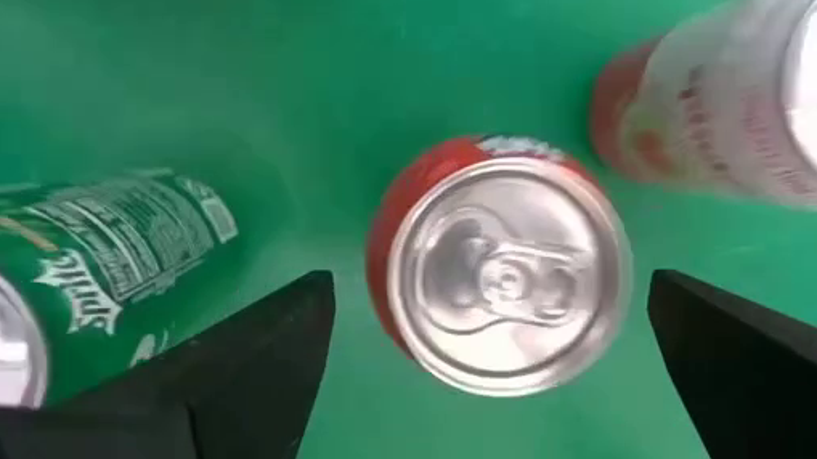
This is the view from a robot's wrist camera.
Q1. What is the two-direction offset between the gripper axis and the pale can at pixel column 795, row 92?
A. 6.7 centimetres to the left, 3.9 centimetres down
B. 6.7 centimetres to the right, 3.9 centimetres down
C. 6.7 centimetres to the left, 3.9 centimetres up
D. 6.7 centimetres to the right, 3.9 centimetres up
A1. D. 6.7 centimetres to the right, 3.9 centimetres up

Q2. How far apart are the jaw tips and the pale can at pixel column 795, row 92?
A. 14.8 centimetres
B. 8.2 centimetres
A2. B. 8.2 centimetres

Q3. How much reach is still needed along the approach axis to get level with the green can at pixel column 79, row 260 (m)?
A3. 0.011 metres.

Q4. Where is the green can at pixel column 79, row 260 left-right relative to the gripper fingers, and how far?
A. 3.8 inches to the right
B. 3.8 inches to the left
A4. B. 3.8 inches to the left

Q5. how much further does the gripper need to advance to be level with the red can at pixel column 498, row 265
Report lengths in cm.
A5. 0.7 centimetres.

